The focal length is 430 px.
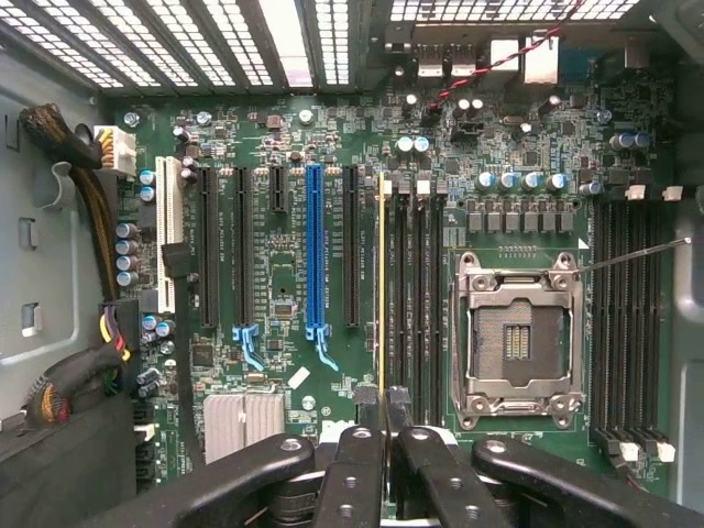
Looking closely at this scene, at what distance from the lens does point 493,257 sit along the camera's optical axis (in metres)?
0.248

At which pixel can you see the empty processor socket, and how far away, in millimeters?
[520, 336], 249 millimeters

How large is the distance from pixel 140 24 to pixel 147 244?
11.9 cm

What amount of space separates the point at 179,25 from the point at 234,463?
166 mm

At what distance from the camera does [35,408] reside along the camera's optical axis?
0.182 meters

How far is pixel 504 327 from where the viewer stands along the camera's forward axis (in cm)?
24.7

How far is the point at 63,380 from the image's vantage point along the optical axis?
183mm

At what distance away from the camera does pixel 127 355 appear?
20.9 cm

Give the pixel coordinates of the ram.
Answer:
(382, 285)

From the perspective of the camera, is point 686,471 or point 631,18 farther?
point 686,471

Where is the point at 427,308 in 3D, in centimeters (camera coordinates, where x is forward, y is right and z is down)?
(24.8, 4.4, 2.2)

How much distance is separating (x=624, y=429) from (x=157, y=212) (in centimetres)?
29.1

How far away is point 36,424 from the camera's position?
18.0cm

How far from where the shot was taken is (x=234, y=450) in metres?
0.246

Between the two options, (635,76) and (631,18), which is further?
(635,76)

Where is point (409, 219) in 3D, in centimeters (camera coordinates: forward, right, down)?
(24.6, 3.3, -2.8)

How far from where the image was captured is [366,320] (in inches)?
9.85

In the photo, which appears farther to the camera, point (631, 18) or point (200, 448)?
point (200, 448)

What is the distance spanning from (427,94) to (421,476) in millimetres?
213
